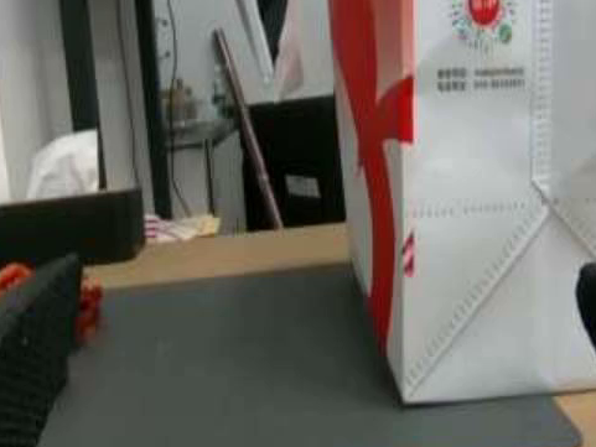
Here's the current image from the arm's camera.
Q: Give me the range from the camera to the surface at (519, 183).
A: 37.6 cm.
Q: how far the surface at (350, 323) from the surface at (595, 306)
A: 42.7 cm.
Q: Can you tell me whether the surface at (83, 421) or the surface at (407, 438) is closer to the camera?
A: The surface at (407, 438).
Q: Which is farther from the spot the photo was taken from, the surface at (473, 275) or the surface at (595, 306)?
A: The surface at (473, 275).
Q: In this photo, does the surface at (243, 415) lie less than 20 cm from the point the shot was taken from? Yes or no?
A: No.
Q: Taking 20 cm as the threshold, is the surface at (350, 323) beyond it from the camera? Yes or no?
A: Yes.
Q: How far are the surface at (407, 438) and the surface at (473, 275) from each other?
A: 8.7 cm.
